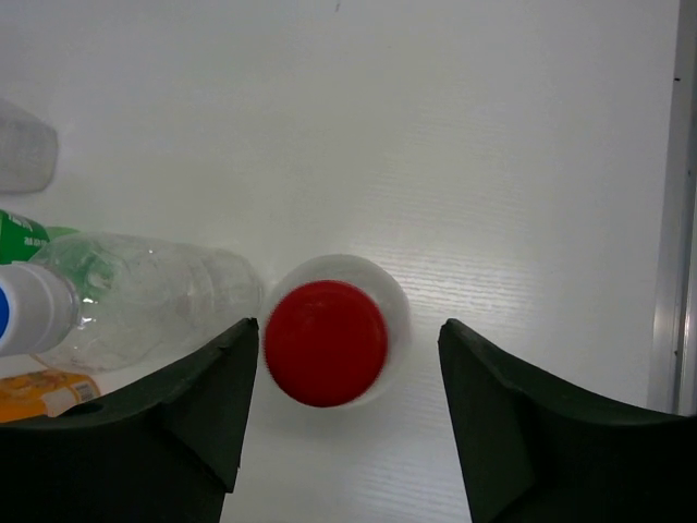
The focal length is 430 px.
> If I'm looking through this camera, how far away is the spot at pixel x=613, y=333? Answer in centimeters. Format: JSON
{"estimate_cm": 31.4}
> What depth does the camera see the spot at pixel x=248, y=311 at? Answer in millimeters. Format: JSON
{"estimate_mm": 314}
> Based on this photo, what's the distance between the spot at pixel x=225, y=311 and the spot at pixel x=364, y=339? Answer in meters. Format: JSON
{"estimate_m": 0.178}
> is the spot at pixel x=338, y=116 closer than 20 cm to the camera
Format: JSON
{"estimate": false}
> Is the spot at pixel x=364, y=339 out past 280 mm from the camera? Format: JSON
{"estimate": false}
